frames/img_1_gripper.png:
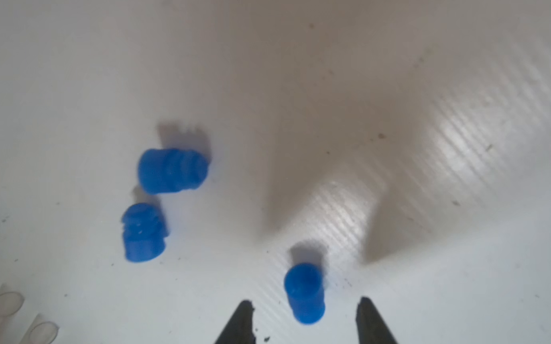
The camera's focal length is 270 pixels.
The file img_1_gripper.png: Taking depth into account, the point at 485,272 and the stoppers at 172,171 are 4.8 inches apart.
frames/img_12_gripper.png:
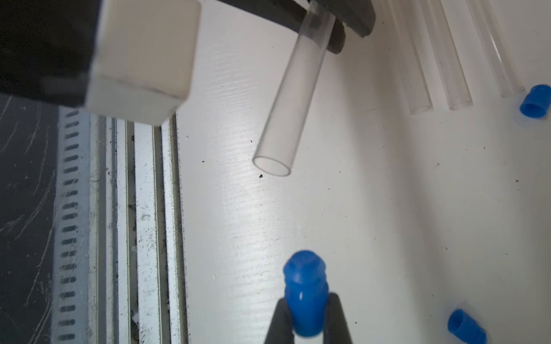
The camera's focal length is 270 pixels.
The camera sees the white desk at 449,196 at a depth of 7.6 inches.
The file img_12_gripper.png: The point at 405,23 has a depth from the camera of 8.6 inches.
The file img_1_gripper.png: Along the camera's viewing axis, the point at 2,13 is 4.4 inches out.
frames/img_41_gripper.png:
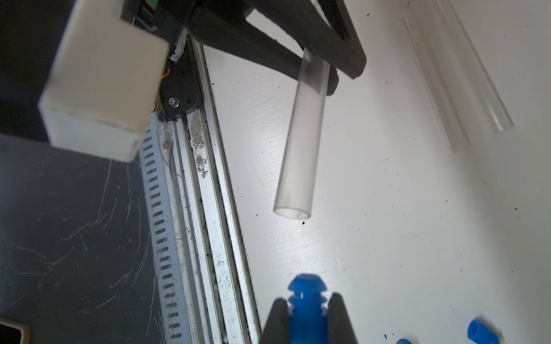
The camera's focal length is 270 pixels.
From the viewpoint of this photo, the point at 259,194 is 12.5 inches away.
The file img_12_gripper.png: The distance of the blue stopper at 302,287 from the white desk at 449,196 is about 6.4 inches.
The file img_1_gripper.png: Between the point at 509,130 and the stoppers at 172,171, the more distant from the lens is the stoppers at 172,171.
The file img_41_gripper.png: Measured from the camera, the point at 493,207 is 8.8 inches away.
